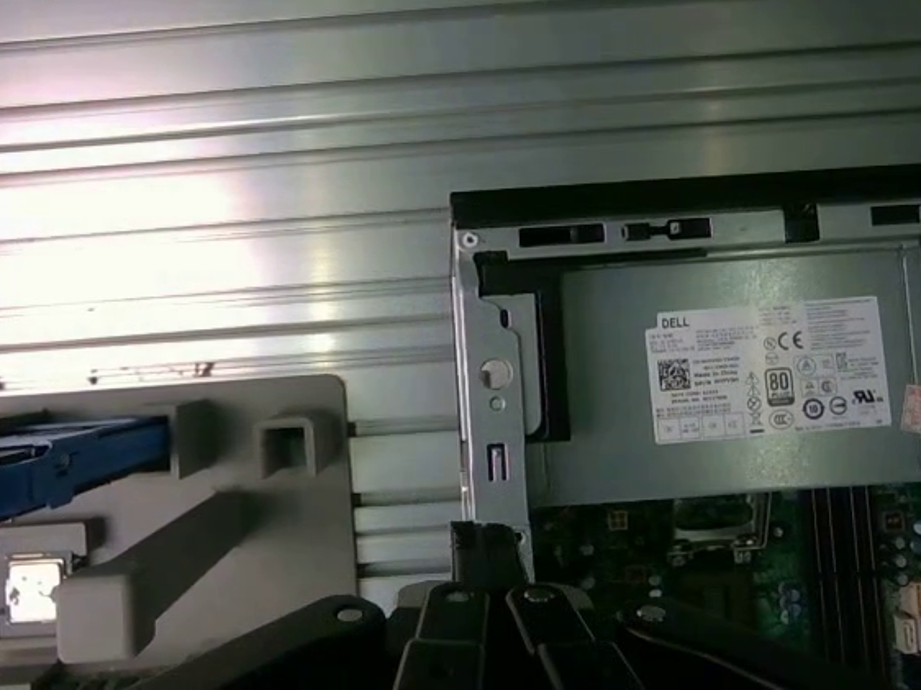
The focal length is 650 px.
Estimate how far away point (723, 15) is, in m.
0.38
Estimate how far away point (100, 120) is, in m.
0.38
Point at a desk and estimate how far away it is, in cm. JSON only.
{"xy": [246, 149], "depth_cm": 37.9}
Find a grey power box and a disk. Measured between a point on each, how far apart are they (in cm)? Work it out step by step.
Grey power box: pixel (723, 395), depth ~ 21.0 cm
Disk: pixel (58, 459), depth ~ 23.8 cm
Gap across the image ~ 23.6 cm
Depth gap = 23.8 - 21.0 = 2.8 cm
Straight-line distance = sqrt(gap across the image**2 + depth gap**2) = sqrt(23.6**2 + 2.8**2) = 23.8 cm
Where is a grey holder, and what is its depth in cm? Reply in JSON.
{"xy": [228, 526], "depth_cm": 34.3}
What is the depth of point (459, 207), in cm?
20.2
